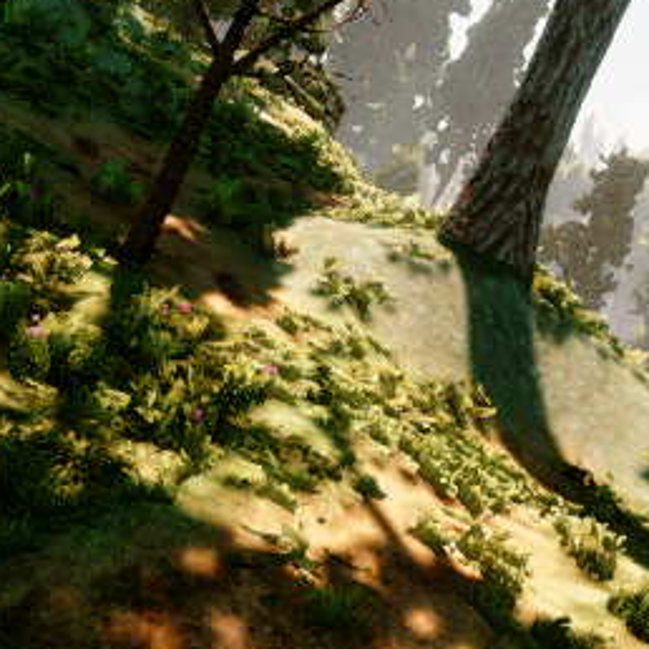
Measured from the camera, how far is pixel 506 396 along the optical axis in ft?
24.3

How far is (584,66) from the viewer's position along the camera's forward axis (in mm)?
8199

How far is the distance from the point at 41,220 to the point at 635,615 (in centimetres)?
477

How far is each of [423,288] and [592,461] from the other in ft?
7.45

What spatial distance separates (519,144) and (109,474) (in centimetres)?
578

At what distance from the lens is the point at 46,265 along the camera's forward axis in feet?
18.5

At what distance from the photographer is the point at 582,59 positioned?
8157 millimetres

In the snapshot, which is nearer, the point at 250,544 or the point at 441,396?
the point at 250,544

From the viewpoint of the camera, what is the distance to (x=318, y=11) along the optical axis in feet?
18.5

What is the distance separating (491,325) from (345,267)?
5.10 ft

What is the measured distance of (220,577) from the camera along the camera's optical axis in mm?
3879

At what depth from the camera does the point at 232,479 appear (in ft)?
15.1

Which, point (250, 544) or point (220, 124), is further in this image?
point (220, 124)

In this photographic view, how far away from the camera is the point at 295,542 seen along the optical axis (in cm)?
423

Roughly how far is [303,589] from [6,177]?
397 centimetres

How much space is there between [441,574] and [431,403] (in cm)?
216

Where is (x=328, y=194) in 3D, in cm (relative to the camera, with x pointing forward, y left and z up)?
(1179, -11, 194)

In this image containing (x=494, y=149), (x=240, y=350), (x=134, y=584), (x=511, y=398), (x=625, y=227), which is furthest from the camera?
(x=625, y=227)

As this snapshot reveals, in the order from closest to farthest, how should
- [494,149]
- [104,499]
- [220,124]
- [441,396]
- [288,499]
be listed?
[104,499] < [288,499] < [441,396] < [494,149] < [220,124]

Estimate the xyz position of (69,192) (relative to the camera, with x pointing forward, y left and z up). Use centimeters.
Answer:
(700, 205, 113)

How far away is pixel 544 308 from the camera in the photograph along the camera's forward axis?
839cm

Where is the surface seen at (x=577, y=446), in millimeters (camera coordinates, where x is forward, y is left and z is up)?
(7220, -2323, -1090)

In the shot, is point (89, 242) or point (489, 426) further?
point (489, 426)
